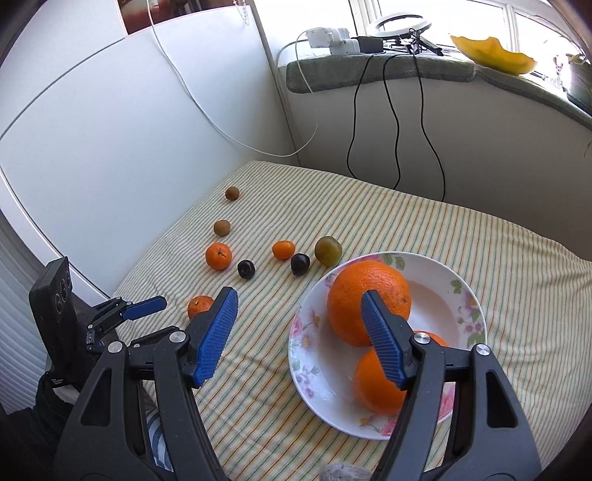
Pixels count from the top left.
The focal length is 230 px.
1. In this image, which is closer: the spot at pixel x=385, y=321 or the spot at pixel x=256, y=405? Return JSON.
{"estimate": "spot at pixel x=385, y=321"}
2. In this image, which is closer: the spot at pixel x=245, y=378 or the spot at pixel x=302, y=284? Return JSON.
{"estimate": "spot at pixel x=245, y=378"}
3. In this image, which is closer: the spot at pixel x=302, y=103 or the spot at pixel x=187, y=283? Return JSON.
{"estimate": "spot at pixel x=187, y=283"}
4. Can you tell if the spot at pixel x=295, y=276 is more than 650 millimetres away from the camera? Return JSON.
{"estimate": false}
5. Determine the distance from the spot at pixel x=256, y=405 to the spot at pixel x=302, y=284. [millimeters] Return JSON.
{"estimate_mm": 148}
